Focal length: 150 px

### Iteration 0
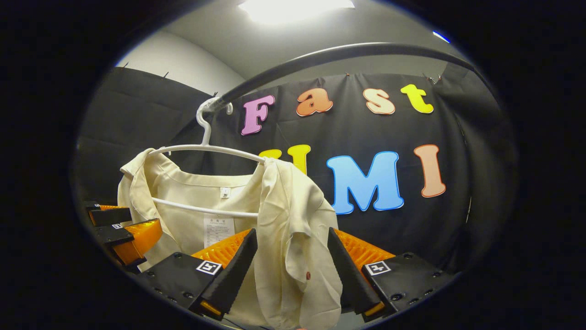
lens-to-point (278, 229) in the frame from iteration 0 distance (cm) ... 16.5

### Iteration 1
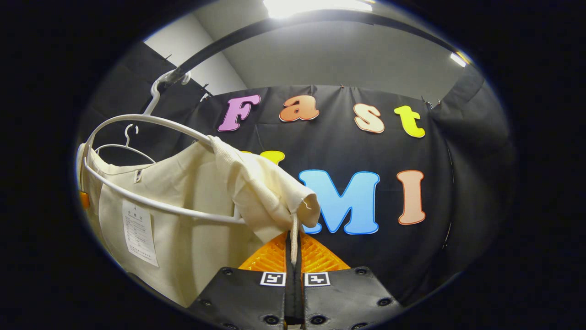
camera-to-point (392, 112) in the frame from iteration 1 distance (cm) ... 69.2
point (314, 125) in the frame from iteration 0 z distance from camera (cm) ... 76.2
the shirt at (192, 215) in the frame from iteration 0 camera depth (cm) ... 17.3
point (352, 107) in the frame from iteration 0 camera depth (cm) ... 71.2
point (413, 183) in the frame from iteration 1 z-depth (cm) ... 50.6
